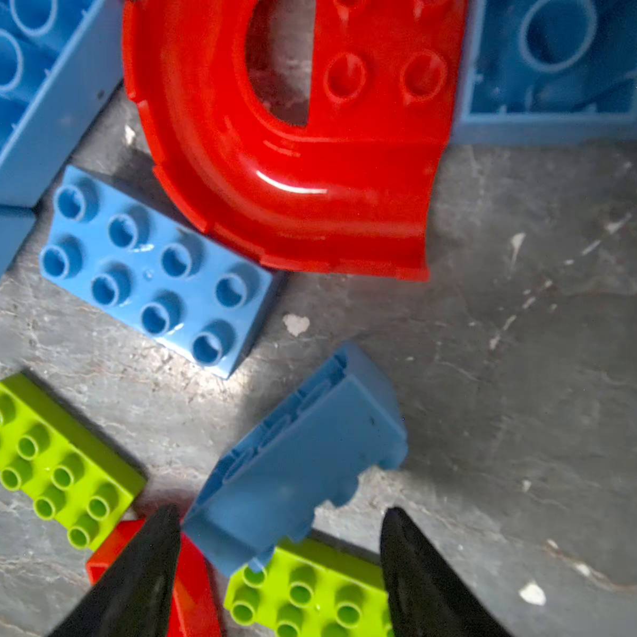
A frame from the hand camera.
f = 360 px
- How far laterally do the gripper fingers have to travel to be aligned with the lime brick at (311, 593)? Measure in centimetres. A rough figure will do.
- 1 cm to the right
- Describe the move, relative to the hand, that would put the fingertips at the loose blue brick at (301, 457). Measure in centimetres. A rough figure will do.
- 1 cm to the right, 2 cm up and 0 cm forward
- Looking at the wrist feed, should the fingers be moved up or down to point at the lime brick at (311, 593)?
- Down
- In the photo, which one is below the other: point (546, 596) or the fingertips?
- Point (546, 596)
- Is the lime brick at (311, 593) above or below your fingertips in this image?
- Below
